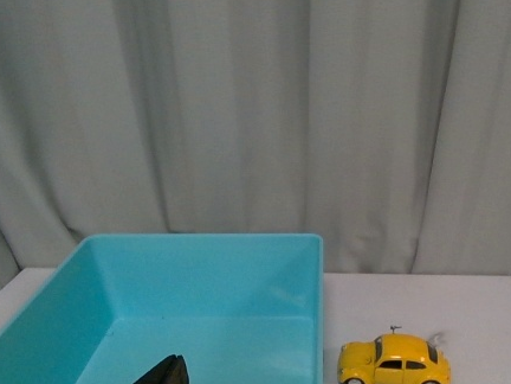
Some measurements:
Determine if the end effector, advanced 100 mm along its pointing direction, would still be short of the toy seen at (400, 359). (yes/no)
yes
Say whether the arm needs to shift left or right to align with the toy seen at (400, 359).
It's right for the toy seen at (400, 359).
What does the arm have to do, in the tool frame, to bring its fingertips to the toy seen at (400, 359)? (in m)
In the tool frame, the offset from the fingertips to the toy seen at (400, 359) is 0.06 m to the right, 0.22 m down and 0.24 m forward.
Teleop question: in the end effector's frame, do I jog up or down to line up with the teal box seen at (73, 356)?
To aim directly at the teal box seen at (73, 356), the end effector must shift, in its own frame, down.
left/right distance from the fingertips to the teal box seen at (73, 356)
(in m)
For the teal box seen at (73, 356): 0.25 m to the left.
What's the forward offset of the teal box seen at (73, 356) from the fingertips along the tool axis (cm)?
Roughly 26 cm ahead of the tips.
